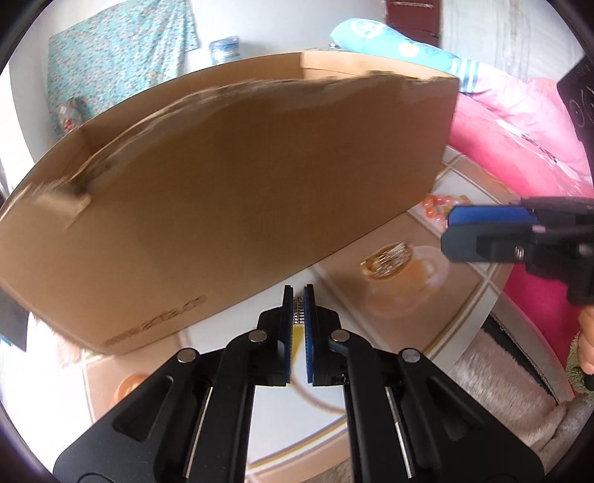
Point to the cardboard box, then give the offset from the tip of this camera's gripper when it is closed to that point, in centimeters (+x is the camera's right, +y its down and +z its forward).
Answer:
[222,208], offset (-2.8, -4.5, -5.0)

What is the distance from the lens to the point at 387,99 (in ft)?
0.278

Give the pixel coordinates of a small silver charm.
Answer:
[297,315]

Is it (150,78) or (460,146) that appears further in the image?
(150,78)

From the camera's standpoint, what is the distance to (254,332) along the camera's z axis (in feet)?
0.260

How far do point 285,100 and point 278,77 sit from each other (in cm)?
24.1

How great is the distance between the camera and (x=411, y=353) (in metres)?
0.065

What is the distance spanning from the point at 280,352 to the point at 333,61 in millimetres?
272

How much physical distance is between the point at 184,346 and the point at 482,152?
1.252 ft

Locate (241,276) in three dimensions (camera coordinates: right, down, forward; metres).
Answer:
(-0.030, 0.021, 0.114)

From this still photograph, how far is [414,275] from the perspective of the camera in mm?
134

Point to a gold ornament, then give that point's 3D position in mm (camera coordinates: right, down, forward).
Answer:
(388, 256), at (61, 13, 147)

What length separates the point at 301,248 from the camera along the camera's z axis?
126mm

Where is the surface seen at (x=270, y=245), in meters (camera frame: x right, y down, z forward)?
(-0.014, 0.004, 0.110)

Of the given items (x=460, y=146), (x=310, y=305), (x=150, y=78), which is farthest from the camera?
(x=150, y=78)

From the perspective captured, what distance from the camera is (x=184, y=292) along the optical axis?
9.8cm

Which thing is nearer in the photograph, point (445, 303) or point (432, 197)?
point (445, 303)

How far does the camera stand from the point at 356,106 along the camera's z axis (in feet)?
0.263

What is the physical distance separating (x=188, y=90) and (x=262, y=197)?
0.219 m

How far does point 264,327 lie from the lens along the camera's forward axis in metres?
0.087
